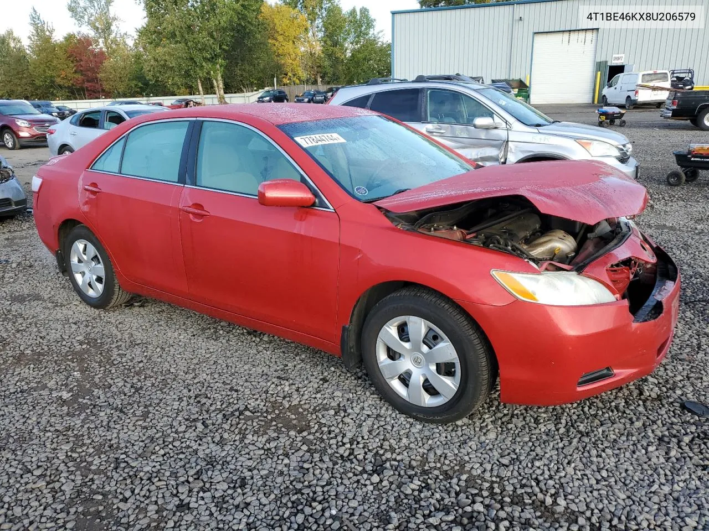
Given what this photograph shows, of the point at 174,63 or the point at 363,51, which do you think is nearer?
the point at 174,63

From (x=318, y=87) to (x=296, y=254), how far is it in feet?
205

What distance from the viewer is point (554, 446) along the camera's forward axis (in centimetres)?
273

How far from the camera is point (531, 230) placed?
3113 mm

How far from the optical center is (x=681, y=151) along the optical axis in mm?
8828

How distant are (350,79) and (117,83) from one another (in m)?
28.3

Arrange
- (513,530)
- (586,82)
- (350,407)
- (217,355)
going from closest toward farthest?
1. (513,530)
2. (350,407)
3. (217,355)
4. (586,82)

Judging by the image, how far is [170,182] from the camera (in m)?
3.83

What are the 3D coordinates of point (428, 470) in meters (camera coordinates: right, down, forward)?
(0.34, 0.96, 2.60)

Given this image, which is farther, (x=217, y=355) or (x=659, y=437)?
(x=217, y=355)

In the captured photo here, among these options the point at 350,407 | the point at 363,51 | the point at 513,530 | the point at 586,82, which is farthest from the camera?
the point at 363,51

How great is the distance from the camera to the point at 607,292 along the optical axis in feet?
8.68

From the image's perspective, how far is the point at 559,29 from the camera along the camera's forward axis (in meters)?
33.7

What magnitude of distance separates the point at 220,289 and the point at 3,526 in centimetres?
172

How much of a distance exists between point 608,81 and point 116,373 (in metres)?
36.5

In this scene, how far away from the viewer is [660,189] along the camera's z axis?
29.5 ft

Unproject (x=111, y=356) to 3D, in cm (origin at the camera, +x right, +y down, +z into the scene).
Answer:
(-168, 63, 386)

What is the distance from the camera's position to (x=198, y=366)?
367cm

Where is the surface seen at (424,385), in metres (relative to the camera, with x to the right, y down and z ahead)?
(0.37, 0.63, 2.93)

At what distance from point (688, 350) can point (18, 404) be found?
4.18 m

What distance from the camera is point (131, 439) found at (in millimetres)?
2898

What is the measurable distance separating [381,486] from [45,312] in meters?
3.54

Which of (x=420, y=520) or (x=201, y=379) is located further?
(x=201, y=379)
